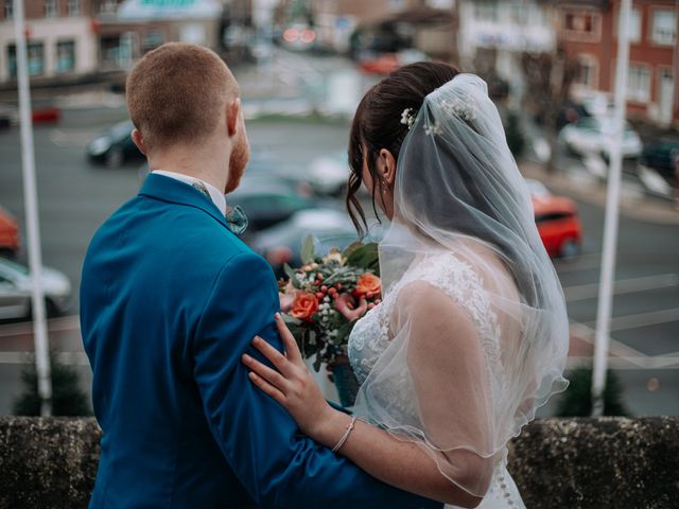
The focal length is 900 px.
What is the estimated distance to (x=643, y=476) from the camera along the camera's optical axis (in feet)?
9.85

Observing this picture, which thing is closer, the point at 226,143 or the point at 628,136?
the point at 226,143

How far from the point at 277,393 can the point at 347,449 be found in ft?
0.69

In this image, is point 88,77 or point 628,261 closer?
point 628,261

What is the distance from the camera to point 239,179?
2.01 meters

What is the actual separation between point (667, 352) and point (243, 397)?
43.2ft

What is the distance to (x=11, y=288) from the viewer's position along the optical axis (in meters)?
13.9

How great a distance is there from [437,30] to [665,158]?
23779 mm

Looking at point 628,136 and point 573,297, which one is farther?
point 628,136

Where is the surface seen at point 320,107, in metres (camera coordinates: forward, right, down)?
(35.72, -0.74, -5.85)

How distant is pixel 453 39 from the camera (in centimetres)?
3953

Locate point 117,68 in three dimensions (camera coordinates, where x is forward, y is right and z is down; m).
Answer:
(23.19, -5.74, -4.81)

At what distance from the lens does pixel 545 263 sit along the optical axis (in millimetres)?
2135

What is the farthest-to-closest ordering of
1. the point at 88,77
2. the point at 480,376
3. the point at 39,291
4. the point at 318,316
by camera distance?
the point at 88,77
the point at 39,291
the point at 318,316
the point at 480,376

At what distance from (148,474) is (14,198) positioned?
2321 centimetres

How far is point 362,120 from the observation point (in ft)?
6.63

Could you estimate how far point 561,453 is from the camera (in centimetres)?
304

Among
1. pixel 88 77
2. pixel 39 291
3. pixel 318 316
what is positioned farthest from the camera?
pixel 88 77

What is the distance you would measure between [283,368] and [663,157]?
904 inches

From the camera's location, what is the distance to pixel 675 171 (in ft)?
74.7

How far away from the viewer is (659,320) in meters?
15.1

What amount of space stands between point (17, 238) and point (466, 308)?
1690 centimetres

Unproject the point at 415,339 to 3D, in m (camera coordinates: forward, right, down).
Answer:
(1.78, 0.15, 0.17)
